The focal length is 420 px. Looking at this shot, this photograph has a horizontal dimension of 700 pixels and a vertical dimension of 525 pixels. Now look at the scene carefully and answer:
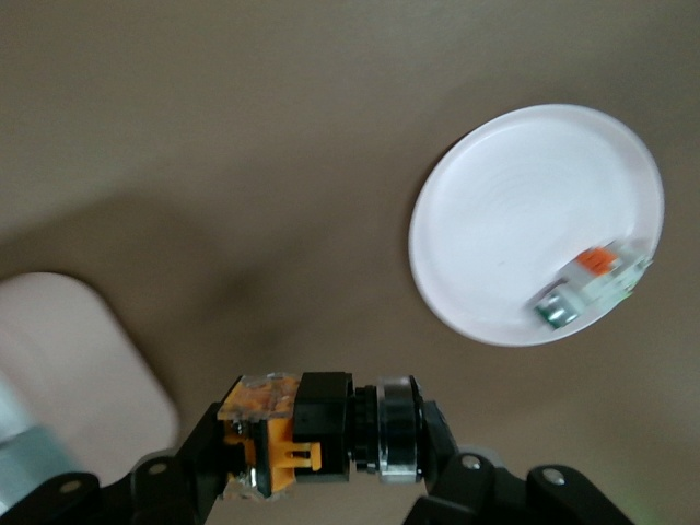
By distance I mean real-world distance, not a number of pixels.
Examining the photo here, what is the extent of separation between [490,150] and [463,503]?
0.260 metres

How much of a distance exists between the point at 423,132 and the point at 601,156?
13.0 centimetres

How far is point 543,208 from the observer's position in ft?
1.047

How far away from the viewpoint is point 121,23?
0.281 metres

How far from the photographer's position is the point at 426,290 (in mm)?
328

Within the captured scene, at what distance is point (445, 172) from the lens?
0.306 meters

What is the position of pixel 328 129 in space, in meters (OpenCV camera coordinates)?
(-0.017, -0.097, 0.304)

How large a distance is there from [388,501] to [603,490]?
0.215 meters

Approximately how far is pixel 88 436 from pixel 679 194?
0.449 meters

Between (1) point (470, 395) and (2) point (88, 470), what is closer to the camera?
(2) point (88, 470)

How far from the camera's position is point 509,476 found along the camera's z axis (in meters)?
0.112

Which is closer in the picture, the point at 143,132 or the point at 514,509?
the point at 514,509

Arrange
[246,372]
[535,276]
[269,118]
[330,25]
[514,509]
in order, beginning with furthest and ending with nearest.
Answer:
[246,372]
[535,276]
[269,118]
[330,25]
[514,509]

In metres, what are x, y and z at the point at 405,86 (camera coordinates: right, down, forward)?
(0.037, -0.123, 0.293)

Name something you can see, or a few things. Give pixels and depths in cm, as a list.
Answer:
- orange switch (318,439): 12.7 cm

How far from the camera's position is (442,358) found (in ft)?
1.208

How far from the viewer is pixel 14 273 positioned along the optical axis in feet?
1.118

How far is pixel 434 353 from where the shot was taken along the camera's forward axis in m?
0.367
